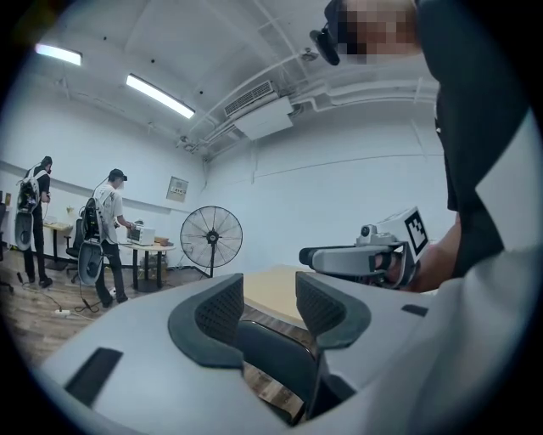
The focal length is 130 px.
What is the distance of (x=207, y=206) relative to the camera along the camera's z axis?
5.069 feet

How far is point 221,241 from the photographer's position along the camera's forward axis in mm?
1625

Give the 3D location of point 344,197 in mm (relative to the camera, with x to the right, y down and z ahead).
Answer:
(952, -209, 1487)

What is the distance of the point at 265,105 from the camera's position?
154.8 cm

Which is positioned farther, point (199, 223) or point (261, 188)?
point (261, 188)

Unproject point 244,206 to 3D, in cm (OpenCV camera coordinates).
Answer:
(-47.6, -15.1, 239.4)

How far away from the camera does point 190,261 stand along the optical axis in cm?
305.3

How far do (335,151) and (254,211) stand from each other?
1601 millimetres

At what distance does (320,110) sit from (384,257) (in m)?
2.06

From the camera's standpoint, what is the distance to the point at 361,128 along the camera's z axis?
144.5 centimetres

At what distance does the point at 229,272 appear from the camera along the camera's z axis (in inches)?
91.33

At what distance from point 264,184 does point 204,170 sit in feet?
7.69

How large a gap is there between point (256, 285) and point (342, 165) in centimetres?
176.1

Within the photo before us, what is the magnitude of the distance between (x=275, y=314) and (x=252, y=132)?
2.58m

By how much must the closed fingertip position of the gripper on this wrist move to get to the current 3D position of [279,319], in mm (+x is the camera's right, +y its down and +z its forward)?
(47, 550, 504)

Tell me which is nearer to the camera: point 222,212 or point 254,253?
point 222,212

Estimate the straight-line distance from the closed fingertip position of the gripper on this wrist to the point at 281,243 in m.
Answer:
1.79

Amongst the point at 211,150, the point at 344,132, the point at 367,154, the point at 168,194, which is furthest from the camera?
the point at 211,150

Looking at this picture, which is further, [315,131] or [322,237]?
[315,131]

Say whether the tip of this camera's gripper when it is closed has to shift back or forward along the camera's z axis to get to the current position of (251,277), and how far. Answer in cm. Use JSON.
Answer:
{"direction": "forward", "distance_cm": 101.5}

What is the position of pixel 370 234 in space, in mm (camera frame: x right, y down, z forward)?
(163, 34, 175)

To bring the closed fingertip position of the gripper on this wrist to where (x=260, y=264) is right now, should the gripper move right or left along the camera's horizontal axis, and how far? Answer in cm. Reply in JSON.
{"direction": "left", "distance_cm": 16.7}

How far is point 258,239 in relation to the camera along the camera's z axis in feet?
6.87

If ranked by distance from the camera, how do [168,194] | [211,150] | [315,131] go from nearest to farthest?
[315,131] < [168,194] < [211,150]

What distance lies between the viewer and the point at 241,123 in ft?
6.28

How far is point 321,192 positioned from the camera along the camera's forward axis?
5.470 feet

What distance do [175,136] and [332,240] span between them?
12.895 ft
